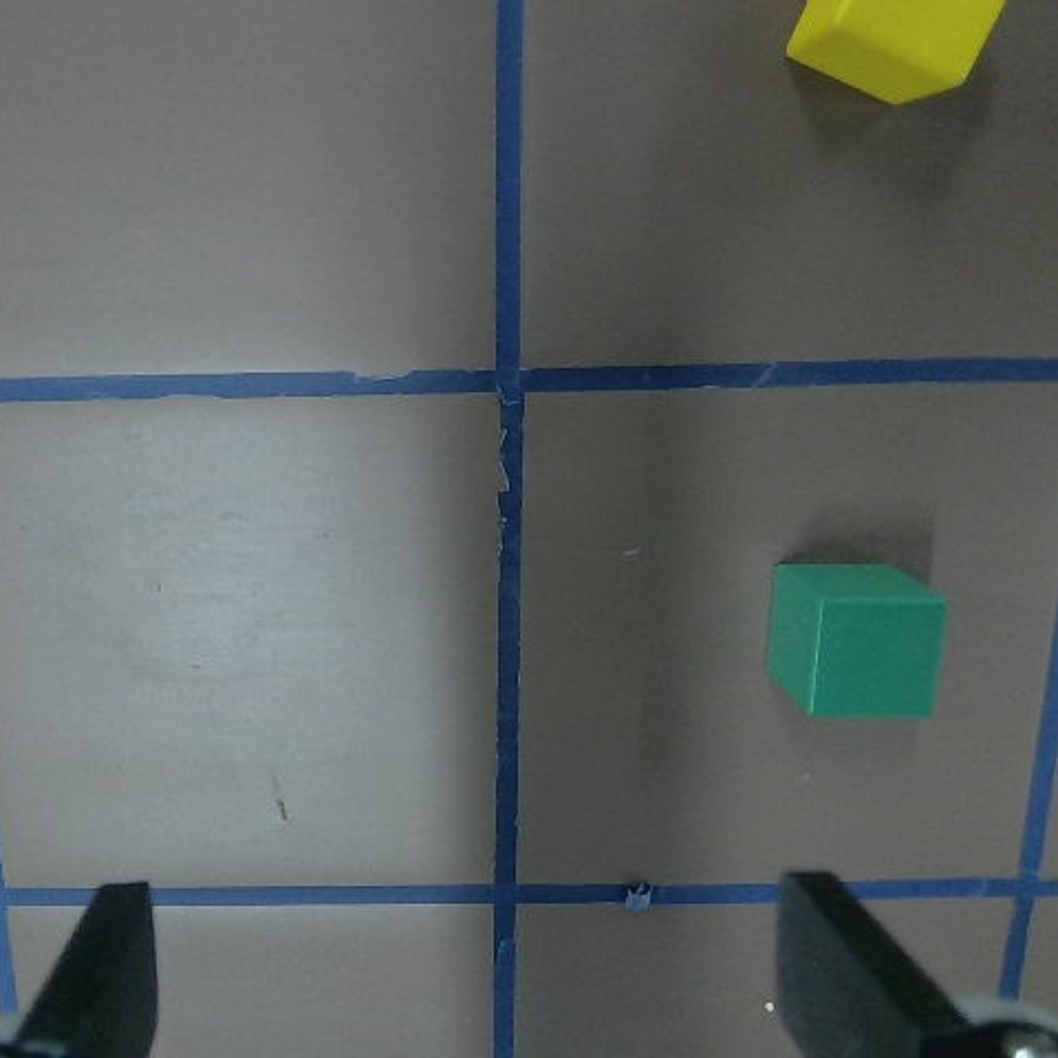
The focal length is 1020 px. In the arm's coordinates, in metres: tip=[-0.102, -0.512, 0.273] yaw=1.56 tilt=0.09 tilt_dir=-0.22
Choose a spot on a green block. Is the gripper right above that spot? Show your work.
Green block: pixel (854, 629)
Where the gripper would land: (424, 534)
Gap right in the picture ≈ 0.162 m
Gap up in the picture ≈ -0.029 m
Picture right, in the arm's axes = (cos(yaw), sin(yaw)) = (cos(1.56), sin(1.56)) = (0.011, 1.000)
Picture up, in the arm's axes = (-sin(yaw), cos(yaw)) = (-1.000, 0.011)
Move = gap right × picture right + gap up × picture up = 0.162 × (0.011, 1.000) + (-0.029) × (-1.000, 0.011) = (0.031, 0.162) m
Goal = tip + move = (-0.102, -0.512) + (0.031, 0.162) = (-0.071, -0.350) m
Distance to move = √(0.031² + 0.162²) = 0.165 m
Lined up (within 0.02 m)? 0.165 ≥ 0.02, so no
